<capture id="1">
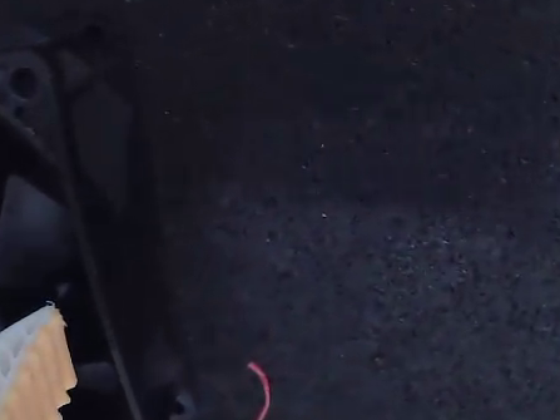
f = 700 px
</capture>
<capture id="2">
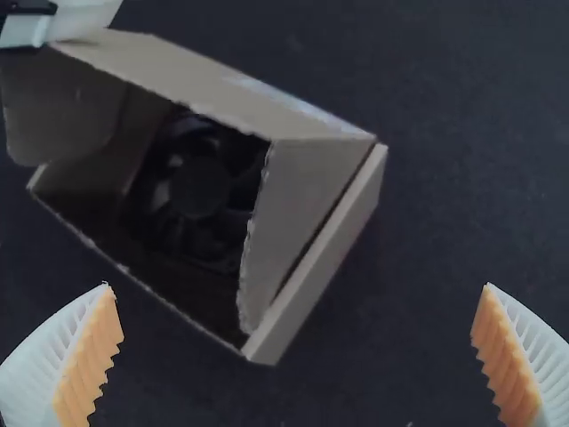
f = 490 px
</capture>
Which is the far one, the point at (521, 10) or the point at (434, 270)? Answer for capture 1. the point at (434, 270)
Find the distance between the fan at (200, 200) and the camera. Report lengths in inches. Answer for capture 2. around 12.6 in
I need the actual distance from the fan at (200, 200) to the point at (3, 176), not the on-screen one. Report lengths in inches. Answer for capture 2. around 8.8 in
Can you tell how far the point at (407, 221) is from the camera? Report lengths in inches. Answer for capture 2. around 13.0 in
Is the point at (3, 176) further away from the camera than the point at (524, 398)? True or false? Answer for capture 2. true
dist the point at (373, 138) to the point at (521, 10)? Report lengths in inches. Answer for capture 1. around 1.4 in
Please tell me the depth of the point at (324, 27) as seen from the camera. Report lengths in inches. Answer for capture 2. around 15.5 in
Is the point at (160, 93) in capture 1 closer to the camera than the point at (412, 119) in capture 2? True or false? true
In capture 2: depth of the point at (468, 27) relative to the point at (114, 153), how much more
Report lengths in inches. around 2.1 in
